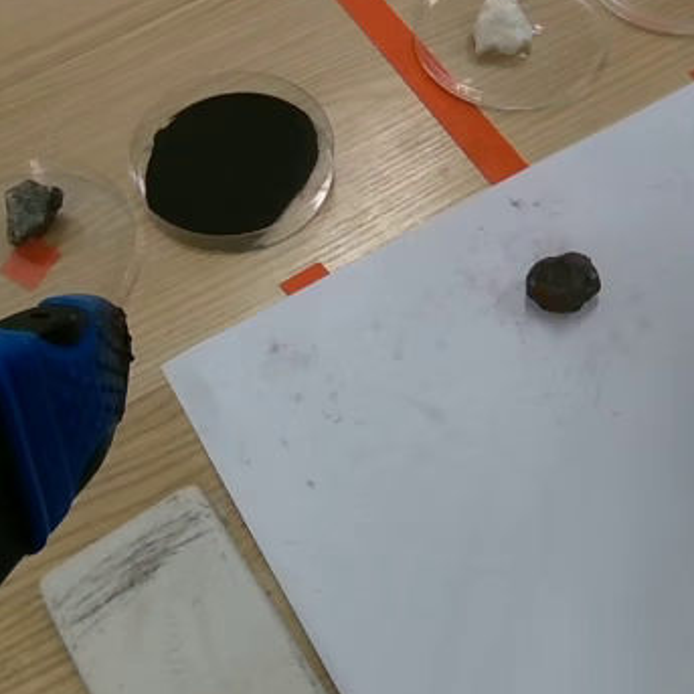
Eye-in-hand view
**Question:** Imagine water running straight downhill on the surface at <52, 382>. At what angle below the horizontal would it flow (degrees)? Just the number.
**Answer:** 82

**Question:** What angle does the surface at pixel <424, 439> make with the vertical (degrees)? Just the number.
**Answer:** 90

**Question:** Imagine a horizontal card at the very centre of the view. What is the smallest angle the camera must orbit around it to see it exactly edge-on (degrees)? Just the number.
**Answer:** 64

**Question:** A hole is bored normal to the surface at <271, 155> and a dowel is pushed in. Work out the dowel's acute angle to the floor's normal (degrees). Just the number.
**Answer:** 2

